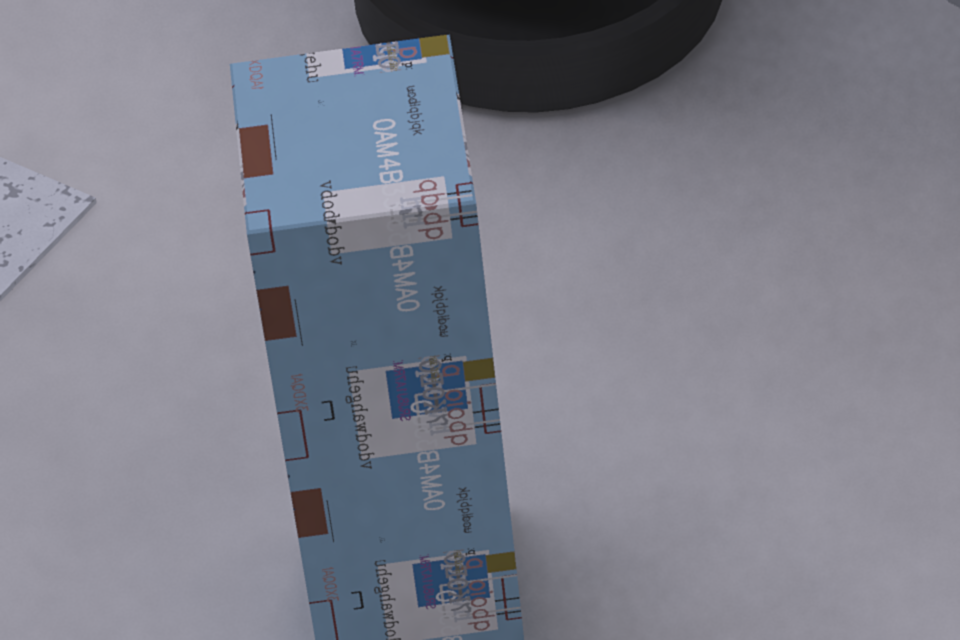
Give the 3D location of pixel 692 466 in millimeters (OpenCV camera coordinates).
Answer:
(70, 49, 1324)

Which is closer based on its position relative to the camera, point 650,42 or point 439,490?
point 439,490

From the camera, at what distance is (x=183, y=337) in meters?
1.384

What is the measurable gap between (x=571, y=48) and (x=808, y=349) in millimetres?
149

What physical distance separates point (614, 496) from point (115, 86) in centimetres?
28.0

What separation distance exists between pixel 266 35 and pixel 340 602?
0.323 m

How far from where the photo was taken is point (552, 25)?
142.8 cm

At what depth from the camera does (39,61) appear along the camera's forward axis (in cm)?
148.9

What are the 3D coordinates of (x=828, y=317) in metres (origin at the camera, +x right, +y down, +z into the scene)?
(0.119, -0.001, 1.366)

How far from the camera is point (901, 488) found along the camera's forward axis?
51.57 inches

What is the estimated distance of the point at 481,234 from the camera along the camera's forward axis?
1407 millimetres

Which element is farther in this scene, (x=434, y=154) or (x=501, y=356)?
(x=501, y=356)

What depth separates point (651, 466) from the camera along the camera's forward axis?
4.347 ft

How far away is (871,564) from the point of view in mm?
1288

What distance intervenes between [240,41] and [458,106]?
356mm

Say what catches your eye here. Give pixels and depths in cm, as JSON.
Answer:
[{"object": "box", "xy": [379, 339], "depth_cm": 115.2}]

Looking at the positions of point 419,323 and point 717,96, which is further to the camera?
point 717,96

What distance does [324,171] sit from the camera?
1131 millimetres
